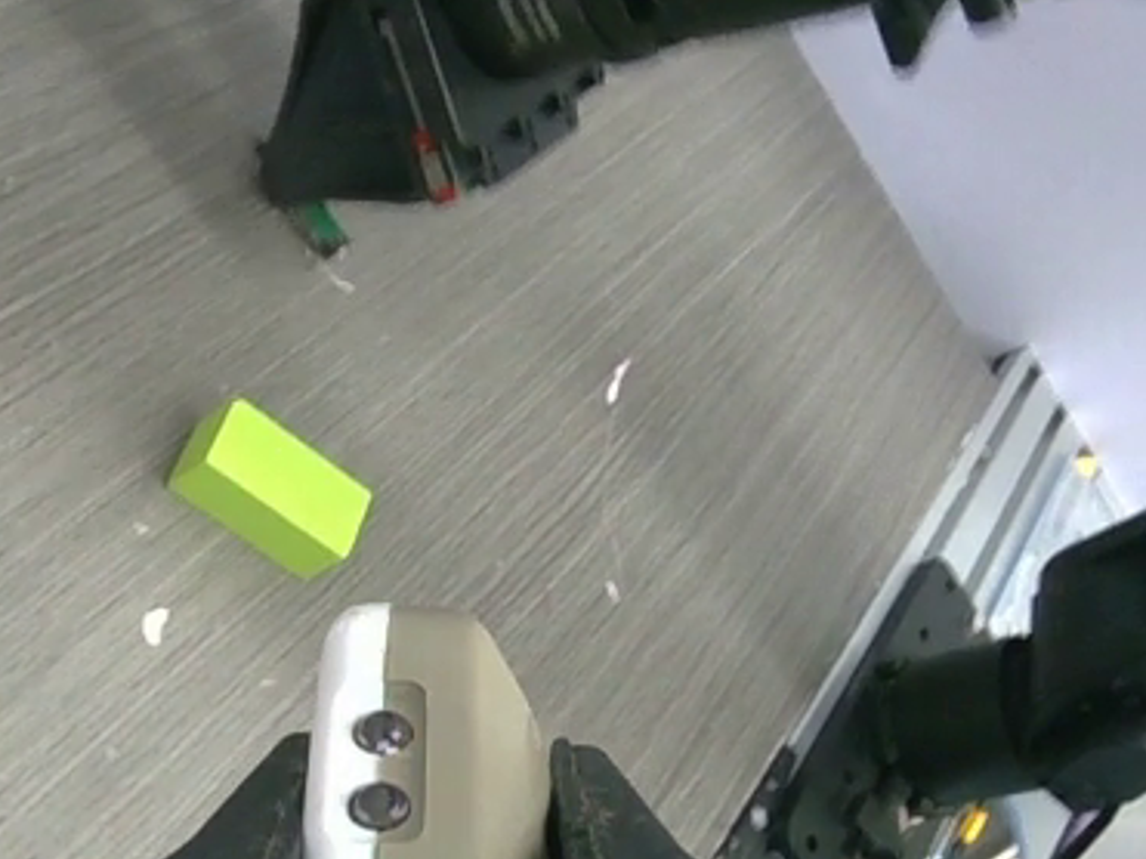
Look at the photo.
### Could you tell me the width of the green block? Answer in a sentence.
I'd estimate 3.2 cm.

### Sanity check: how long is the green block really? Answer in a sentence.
It's about 5.4 cm long.

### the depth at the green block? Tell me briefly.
Approximately 36.9 cm.

